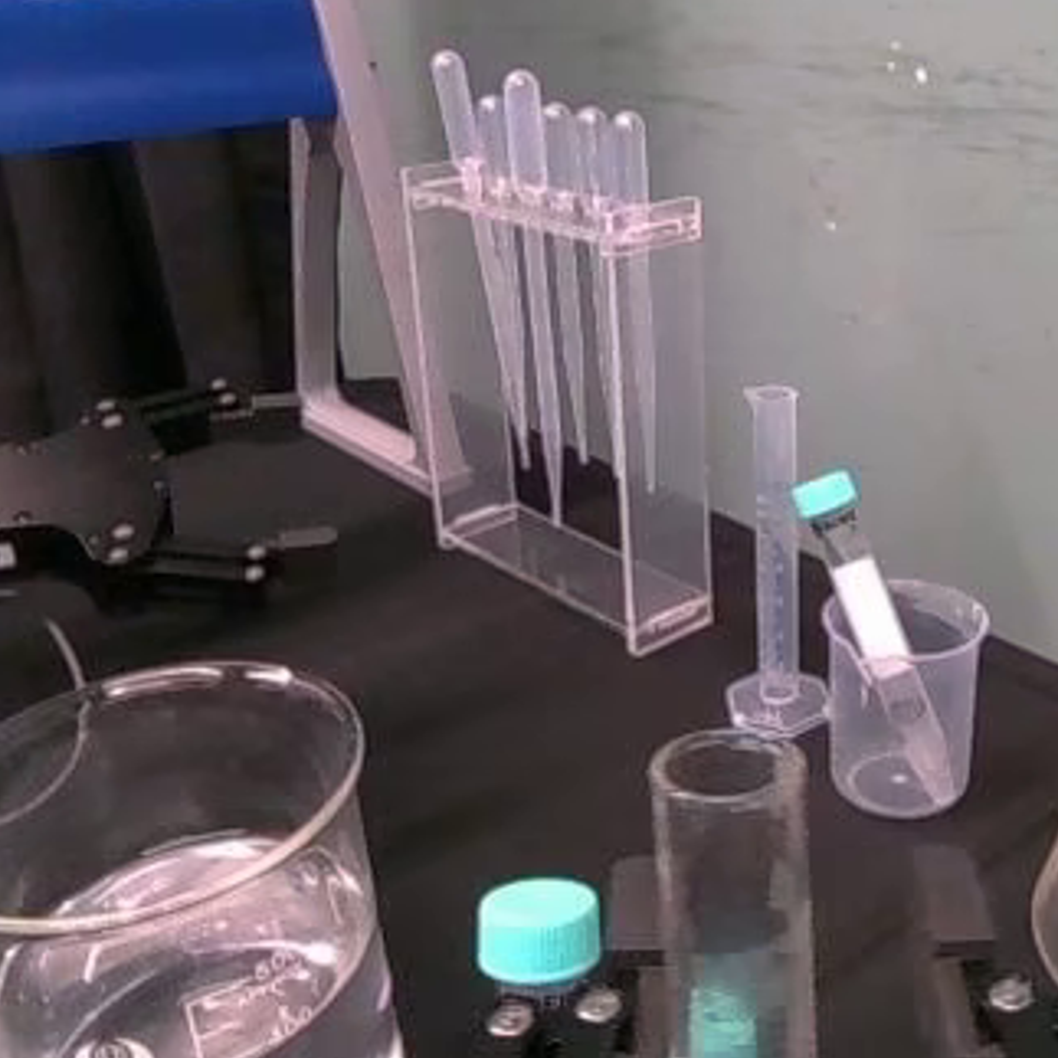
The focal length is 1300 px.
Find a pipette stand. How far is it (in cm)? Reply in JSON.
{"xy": [633, 574], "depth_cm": 53.1}
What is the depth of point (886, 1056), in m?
0.35
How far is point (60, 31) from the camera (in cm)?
56.6
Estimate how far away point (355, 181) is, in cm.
66.8
